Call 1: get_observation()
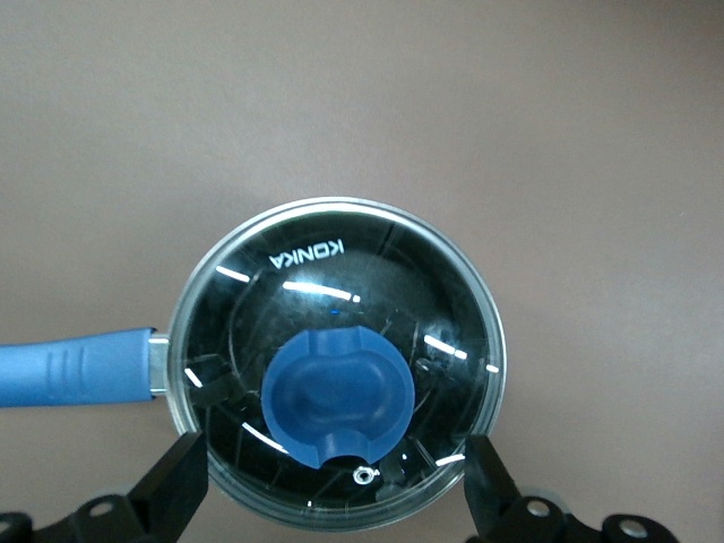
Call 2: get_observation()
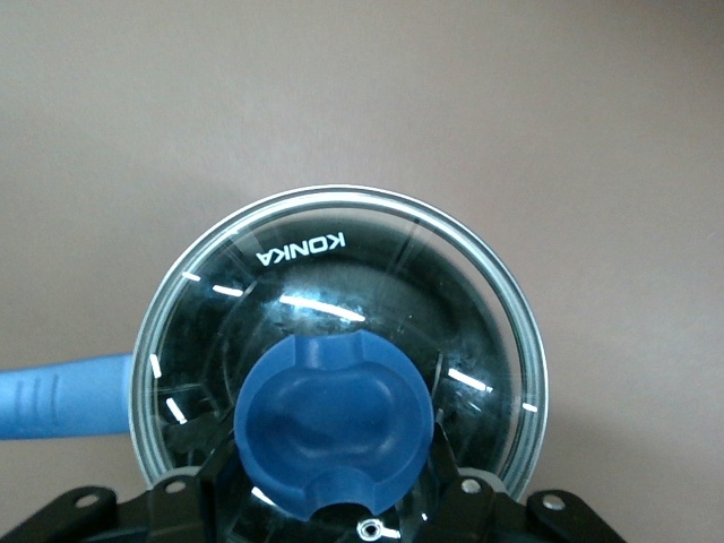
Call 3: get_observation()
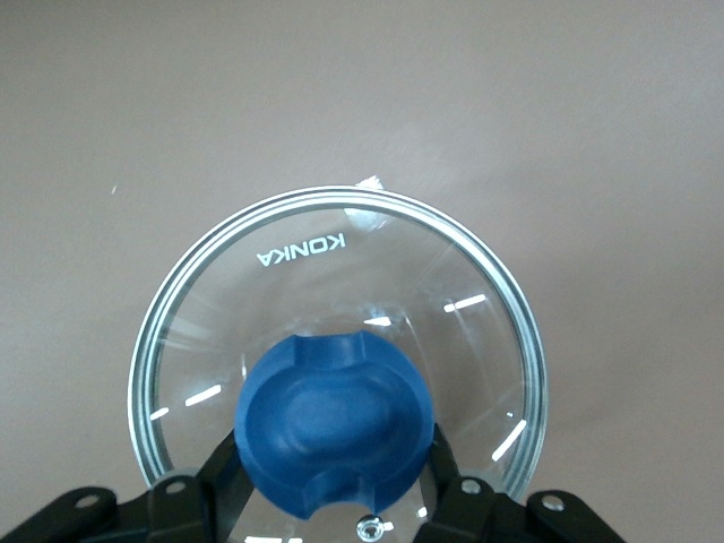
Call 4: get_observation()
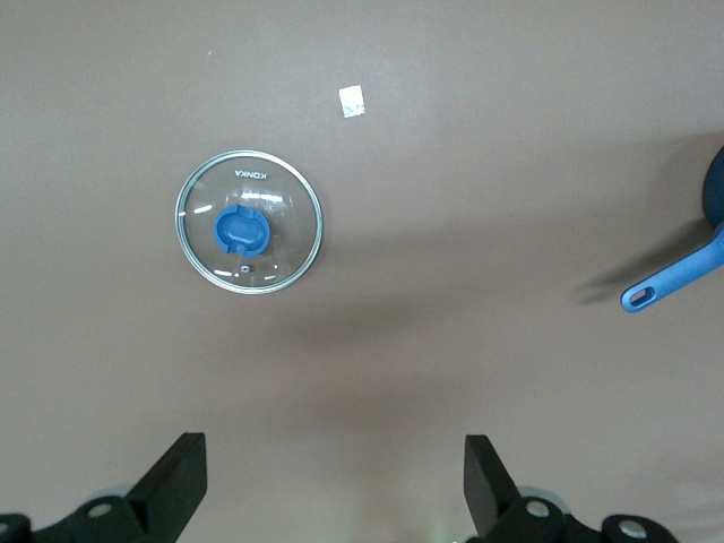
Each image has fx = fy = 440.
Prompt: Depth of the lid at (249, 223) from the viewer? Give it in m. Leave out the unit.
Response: 0.488

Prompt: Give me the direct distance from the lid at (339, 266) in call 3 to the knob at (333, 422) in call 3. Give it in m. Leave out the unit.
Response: 0.156

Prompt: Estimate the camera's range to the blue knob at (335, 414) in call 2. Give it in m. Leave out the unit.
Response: 0.142

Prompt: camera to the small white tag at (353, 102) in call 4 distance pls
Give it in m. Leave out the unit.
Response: 0.497

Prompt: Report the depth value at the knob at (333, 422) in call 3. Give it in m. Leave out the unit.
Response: 0.140

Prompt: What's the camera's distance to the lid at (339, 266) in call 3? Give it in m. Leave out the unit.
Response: 0.286

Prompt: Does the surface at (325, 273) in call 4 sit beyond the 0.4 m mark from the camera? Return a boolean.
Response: true

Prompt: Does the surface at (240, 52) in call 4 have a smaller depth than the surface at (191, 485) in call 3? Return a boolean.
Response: false

